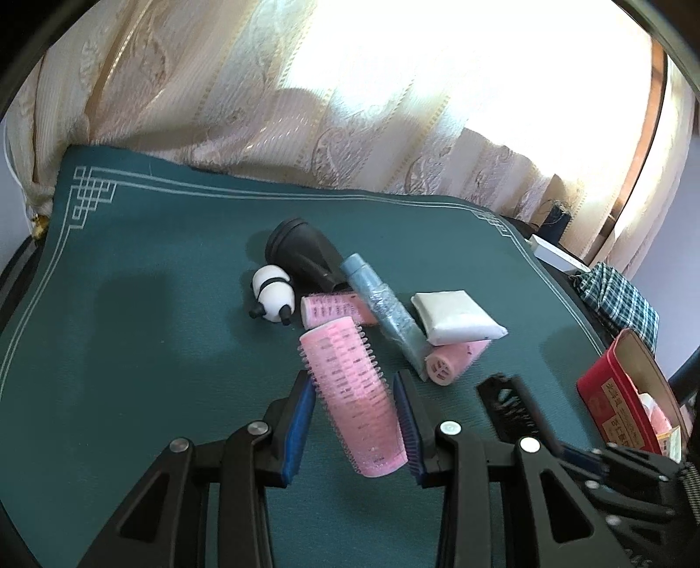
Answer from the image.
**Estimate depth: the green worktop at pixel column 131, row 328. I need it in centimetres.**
15.9

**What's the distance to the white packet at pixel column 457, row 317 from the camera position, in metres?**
0.189

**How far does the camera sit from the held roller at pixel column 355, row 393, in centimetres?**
10.4

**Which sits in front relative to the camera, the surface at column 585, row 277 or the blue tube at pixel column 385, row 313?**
blue tube at pixel column 385, row 313

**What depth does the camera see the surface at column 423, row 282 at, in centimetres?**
27.3

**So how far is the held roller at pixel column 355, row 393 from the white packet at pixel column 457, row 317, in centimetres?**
11.7

